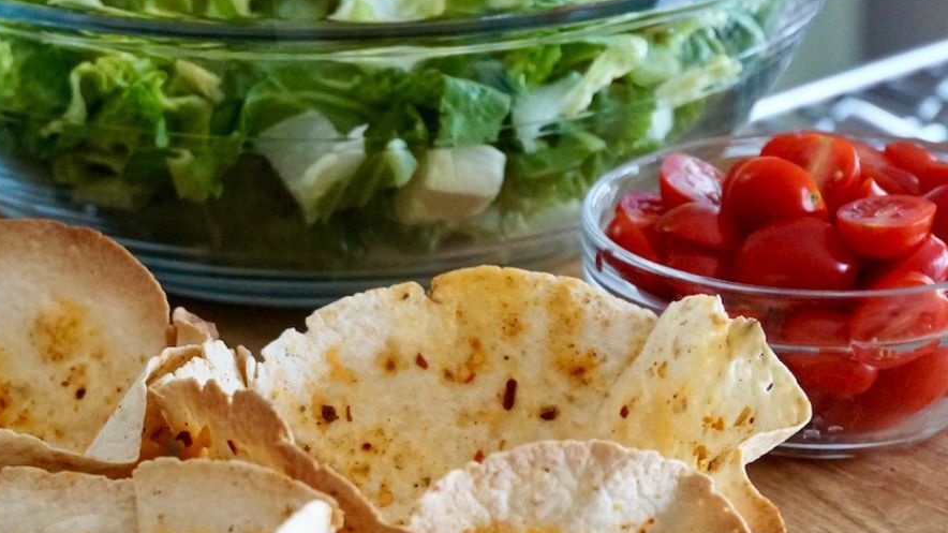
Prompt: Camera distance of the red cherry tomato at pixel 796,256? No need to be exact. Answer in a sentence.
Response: The photo places the red cherry tomato at pixel 796,256 at a depth of 25 in.

